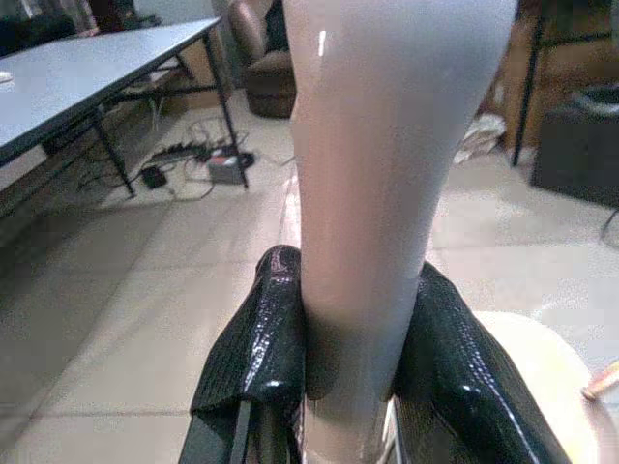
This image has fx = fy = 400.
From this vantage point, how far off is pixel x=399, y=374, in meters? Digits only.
0.074
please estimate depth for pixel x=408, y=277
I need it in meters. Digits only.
0.062
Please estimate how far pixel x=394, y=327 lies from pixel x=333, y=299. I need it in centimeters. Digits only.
1.2
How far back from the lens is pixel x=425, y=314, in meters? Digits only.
0.066
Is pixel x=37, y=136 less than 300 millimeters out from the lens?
No
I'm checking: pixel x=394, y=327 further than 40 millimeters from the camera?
Yes
